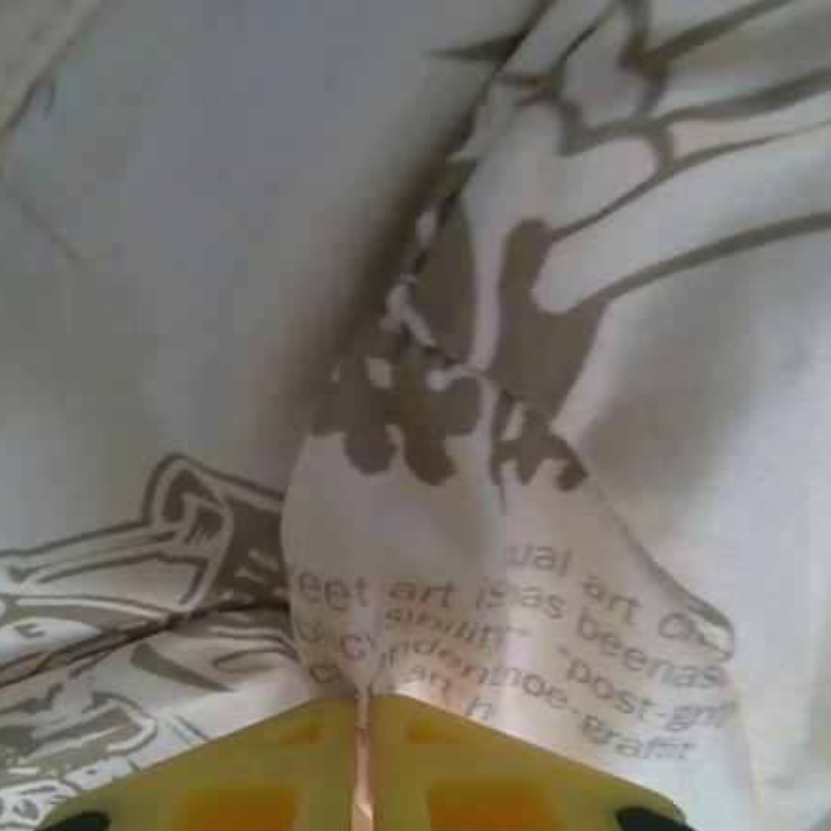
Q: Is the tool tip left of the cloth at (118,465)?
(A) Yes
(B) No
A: (B)
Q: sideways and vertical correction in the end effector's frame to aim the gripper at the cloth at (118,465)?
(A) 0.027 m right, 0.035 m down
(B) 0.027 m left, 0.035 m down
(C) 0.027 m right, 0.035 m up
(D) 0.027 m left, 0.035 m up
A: (D)
